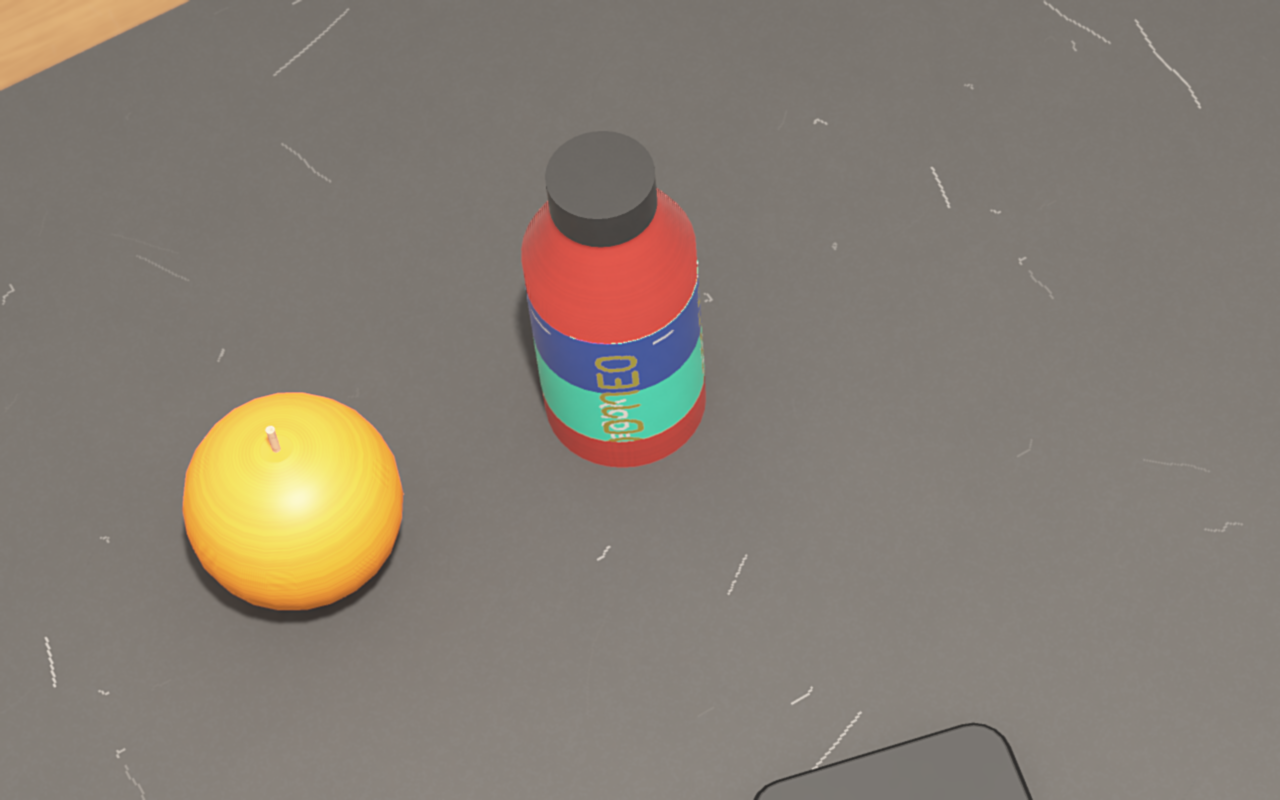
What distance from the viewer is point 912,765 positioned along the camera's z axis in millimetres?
749

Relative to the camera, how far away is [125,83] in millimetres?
908

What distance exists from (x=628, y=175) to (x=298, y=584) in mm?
149

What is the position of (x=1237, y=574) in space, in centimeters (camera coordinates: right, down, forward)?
(17.3, 5.1, 78.5)

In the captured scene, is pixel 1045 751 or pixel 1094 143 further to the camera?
pixel 1094 143

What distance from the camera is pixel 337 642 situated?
0.789m

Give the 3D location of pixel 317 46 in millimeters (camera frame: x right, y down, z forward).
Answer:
(-109, -119, 912)

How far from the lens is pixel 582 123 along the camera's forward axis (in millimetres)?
888

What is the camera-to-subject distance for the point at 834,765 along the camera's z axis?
751 mm

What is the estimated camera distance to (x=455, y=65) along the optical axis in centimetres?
90.4

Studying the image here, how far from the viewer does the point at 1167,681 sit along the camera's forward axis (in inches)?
30.22

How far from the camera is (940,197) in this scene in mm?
864

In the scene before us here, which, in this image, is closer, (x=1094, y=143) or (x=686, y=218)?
(x=686, y=218)

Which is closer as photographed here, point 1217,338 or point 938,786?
point 938,786

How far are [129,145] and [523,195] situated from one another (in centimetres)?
13.4

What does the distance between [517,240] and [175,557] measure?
15.0cm

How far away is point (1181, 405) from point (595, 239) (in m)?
0.199
